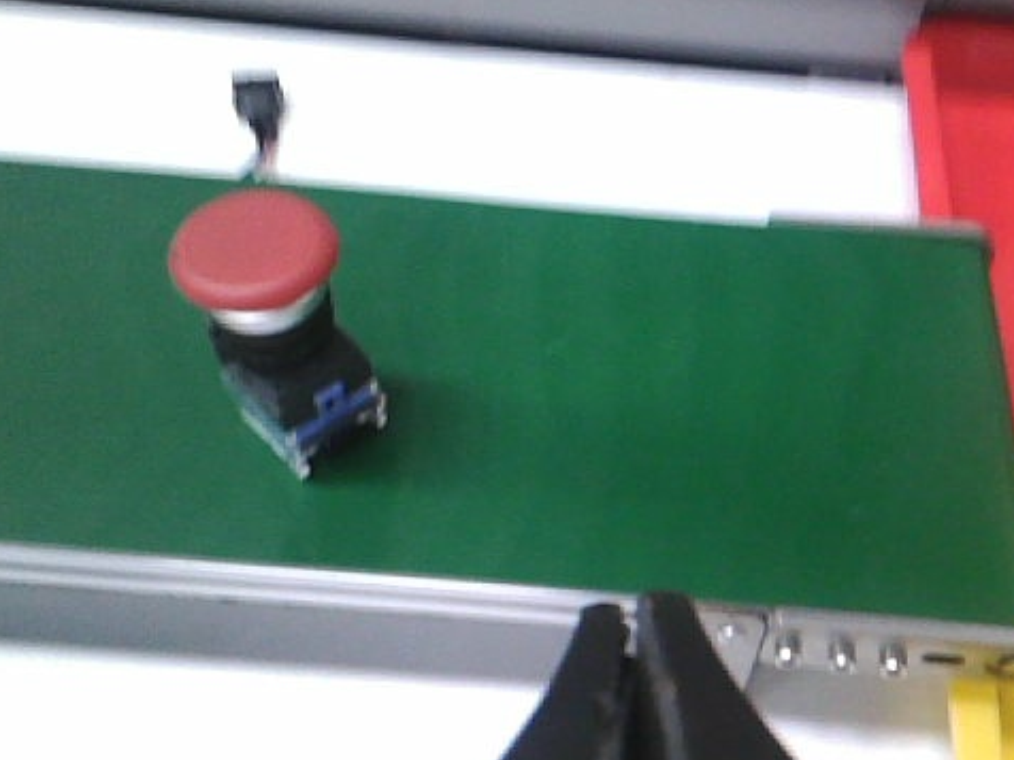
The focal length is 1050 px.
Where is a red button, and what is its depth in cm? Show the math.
Location: (260, 248)
Edges: (171, 250), (337, 250)
Span in the image = 337 − 171 = 166 px
True span ≈ 3.8 cm
Distance from the camera = focal length × true span ÷ span in the image = 1050 × 3.8 ÷ 166 = 24.0 cm
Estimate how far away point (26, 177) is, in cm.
35.7
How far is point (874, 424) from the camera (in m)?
0.315
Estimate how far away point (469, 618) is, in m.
0.287
